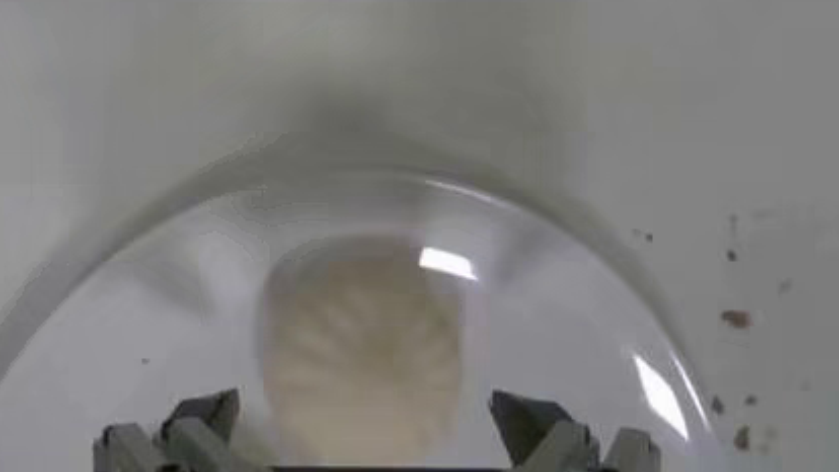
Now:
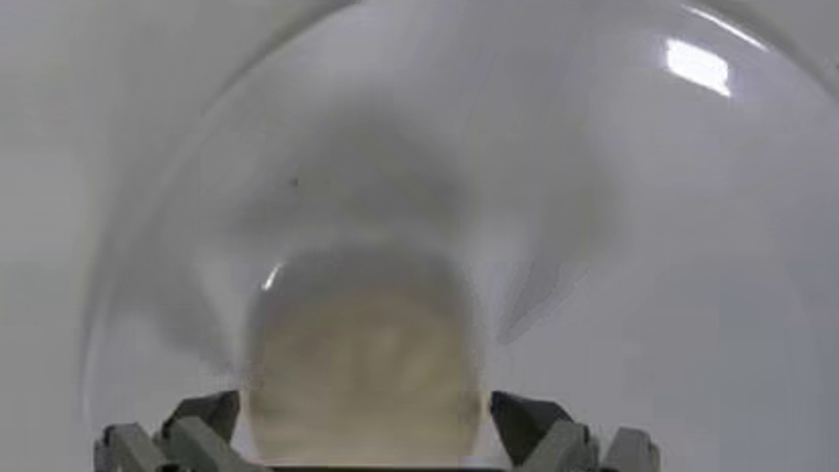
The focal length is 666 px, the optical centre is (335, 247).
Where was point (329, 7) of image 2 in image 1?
[176, 196]
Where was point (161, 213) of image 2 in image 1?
[12, 400]
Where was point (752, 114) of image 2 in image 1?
[558, 283]
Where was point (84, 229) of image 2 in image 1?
out of view
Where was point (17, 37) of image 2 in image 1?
out of view
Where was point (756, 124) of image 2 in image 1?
[562, 292]
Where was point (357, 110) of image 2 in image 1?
[200, 294]
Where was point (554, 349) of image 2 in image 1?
out of view
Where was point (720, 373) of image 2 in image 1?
out of view
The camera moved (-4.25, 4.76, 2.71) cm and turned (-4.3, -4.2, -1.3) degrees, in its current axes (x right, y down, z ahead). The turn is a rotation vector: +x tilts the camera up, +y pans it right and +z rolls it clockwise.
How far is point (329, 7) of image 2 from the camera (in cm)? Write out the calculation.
In image 1: (176, 196)
Lens distortion: small
Corrected for the turn = (176, 196) rotated by (4.3, 4.2, 1.3) degrees = (227, 143)
Disparity in y = 143 - 7 = 136 px
Pixels from centre = 143 - 247 = -104 px
Depth = (focal length * move down - pixels from centre * move ahead) / disparity = (666 * 4.76 - (-104) * 2.71) / 136 = (3170.16 - (-281.84)) / 136 = 3452 / 136 = 25.4 cm
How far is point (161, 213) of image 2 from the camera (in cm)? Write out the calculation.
In image 1: (12, 400)
Lens distortion: small
Corrected for the turn = (12, 400) rotated by (4.3, 4.2, 1.3) degrees = (72, 338)
Disparity in y = 338 - 213 = 125 px
Pixels from centre = 338 - 247 = 91 px
Depth = (focal length * move down - pixels from centre * move ahead) / disparity = (666 * 4.76 - 91 * 2.71) / 125 = (3170.16 - 246.61) / 125 = 2923.55 / 125 = 23.4 cm
